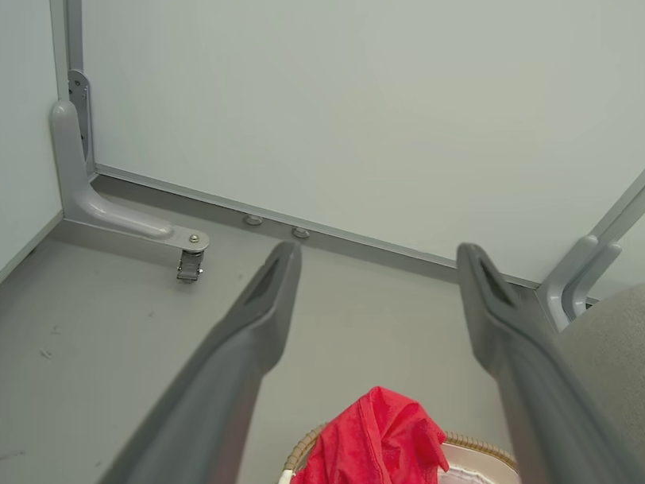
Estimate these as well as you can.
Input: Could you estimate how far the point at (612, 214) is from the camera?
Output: 74.0 centimeters
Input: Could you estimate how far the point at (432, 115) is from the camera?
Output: 65.8 centimeters
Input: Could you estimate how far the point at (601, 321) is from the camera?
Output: 54.5 centimeters
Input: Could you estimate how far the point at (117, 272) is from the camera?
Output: 70.8 centimeters
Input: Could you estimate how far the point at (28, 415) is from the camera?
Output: 49.7 centimeters
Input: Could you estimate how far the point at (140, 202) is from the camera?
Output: 85.8 centimeters
